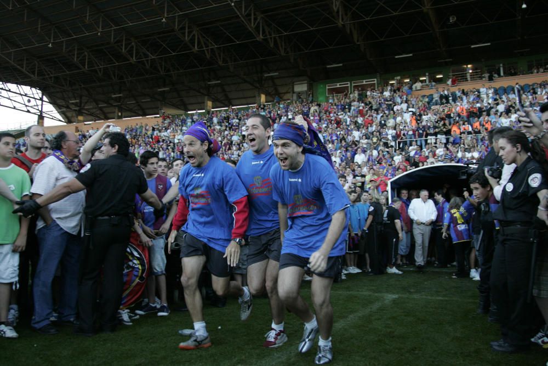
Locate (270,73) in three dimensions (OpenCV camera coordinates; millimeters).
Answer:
(-279, -8527, 33156)

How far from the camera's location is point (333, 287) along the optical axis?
26.1 feet

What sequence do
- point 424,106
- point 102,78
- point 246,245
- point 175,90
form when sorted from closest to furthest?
point 246,245
point 424,106
point 102,78
point 175,90

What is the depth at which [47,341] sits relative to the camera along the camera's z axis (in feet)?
14.5

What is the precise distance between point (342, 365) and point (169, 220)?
3.05m

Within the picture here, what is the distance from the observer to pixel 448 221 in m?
9.97

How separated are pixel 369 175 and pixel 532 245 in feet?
37.0

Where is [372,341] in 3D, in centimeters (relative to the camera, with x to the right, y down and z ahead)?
(101, 162, 434)

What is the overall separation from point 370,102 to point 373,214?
16310mm

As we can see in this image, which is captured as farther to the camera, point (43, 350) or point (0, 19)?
point (0, 19)

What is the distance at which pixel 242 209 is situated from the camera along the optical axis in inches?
168

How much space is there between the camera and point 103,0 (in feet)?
78.8

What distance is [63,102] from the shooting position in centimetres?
4219

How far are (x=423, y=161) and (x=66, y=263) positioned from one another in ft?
45.0

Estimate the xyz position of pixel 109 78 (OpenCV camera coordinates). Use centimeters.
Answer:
(-1442, -912, 3712)

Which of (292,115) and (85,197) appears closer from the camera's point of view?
(85,197)

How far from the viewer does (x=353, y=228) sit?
10094 mm

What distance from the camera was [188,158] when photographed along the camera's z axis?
445 centimetres

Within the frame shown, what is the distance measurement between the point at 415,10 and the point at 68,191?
2118 centimetres

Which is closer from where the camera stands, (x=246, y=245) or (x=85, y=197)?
(x=85, y=197)

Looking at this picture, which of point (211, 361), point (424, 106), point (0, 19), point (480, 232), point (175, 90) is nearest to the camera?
point (211, 361)

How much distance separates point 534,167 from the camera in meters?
3.75

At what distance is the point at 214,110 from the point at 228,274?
118 ft
